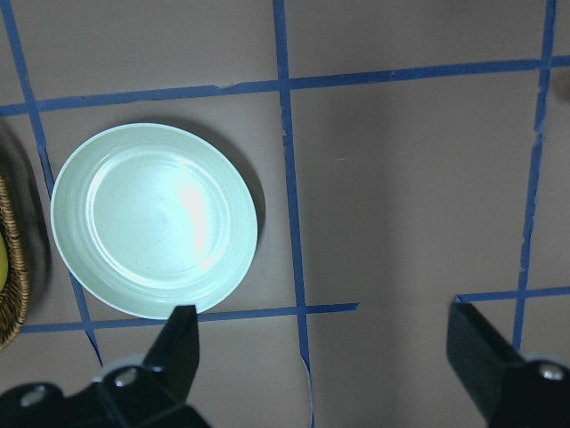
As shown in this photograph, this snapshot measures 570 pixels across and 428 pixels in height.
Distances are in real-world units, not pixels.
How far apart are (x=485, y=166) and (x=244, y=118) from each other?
239mm

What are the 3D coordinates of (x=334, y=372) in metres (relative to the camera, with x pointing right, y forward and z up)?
(0.049, 0.480, -0.184)

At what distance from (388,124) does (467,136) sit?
0.252 feet

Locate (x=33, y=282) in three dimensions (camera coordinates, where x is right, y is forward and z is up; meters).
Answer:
(-0.278, 0.447, -0.075)

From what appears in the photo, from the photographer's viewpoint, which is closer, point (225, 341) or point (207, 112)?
point (207, 112)

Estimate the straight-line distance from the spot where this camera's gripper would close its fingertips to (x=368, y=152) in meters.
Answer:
0.269

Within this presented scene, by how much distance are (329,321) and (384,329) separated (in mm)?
62

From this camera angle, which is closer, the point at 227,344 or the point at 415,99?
the point at 415,99

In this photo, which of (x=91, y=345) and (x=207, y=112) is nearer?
(x=207, y=112)

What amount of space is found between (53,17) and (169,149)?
151mm

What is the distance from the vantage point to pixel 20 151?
15.87 inches

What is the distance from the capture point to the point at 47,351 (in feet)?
1.554

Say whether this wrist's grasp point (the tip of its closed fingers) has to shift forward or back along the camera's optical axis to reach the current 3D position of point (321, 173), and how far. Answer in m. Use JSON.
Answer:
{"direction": "forward", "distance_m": 0.250}

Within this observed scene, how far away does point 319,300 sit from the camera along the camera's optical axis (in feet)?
1.481

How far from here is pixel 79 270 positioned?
0.415m

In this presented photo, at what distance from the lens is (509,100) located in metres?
0.387

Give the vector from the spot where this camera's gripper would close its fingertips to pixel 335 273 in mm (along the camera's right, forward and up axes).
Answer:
(35, 282, -25)

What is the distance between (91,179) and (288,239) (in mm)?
200

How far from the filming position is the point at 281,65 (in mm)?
379

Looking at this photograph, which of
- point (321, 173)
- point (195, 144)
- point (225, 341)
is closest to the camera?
point (195, 144)

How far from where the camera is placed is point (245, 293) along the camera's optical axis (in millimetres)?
449

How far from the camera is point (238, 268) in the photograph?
417 mm

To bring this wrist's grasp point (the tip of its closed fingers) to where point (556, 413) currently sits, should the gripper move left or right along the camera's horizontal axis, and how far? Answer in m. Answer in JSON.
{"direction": "right", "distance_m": 0.042}

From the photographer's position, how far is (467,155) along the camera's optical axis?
0.403 m

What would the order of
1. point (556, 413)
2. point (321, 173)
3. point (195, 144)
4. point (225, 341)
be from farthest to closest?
point (225, 341) > point (321, 173) > point (195, 144) > point (556, 413)

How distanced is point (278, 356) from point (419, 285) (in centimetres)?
17.7

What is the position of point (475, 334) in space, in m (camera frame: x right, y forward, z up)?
(0.054, 0.123, -0.036)
